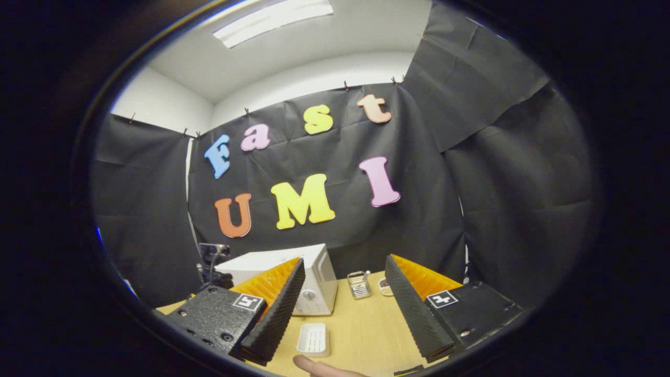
**What's the distance from my viewpoint to pixel (227, 204)? [cm] Digits only.**
93.5

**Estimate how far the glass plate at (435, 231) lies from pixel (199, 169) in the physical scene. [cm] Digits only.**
not in view

**Point to the microwave oven.**
(314, 283)

